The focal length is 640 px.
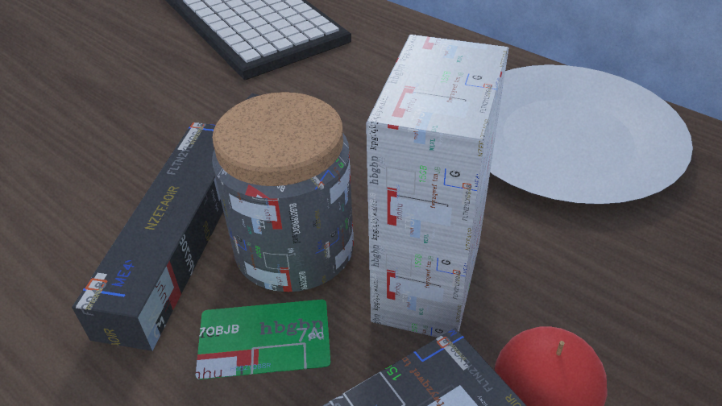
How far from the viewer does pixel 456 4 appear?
981mm

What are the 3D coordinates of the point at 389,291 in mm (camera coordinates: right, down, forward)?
(18, 56, 405)

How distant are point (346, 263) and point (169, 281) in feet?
0.402

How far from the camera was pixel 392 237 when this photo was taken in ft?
1.215

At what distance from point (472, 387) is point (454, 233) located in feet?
0.269

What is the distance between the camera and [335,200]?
0.412 metres

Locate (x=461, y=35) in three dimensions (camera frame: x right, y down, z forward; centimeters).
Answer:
(11.1, -18.5, 71.0)

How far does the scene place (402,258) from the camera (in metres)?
0.381

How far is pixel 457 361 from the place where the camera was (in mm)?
339

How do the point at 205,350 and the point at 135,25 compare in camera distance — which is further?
the point at 135,25

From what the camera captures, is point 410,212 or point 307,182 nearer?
point 410,212

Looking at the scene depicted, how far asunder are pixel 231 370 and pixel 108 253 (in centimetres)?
11.8

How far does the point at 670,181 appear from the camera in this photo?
1.659ft

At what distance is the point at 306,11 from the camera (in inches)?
28.50

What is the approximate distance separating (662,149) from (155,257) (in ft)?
1.364

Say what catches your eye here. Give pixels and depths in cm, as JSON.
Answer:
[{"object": "box", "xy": [430, 180], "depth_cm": 33.2}, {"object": "plate", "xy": [587, 136], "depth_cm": 56.9}, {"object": "card", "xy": [263, 339], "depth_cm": 42.6}]

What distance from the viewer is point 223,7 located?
28.98 inches

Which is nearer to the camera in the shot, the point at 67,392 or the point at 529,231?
the point at 67,392
